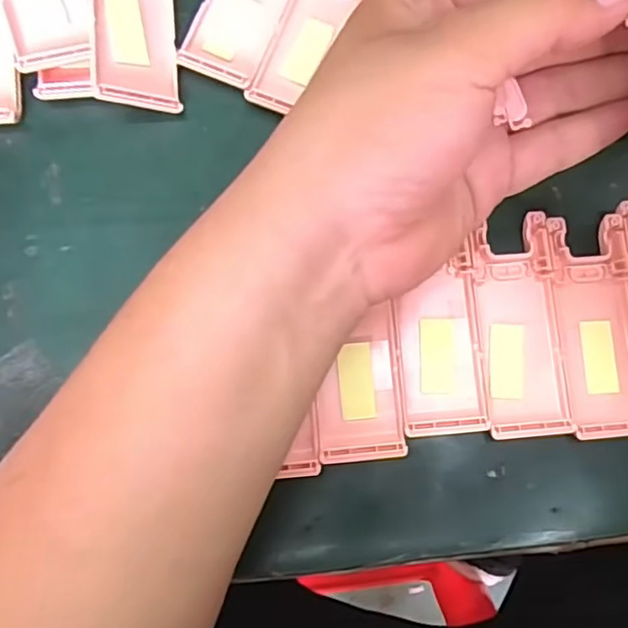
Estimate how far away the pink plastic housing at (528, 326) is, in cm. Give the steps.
Opposite edges: (527, 216), (556, 435)
Actual size ≈ 10.4 cm
Size in the image = √((556 - 527)² + (435 - 216)²) = 221 px
Focal length ≈ 610 px
Depth = focal length · actual size / size in the image = 610 · 10.4 / 221 = 28.7 cm
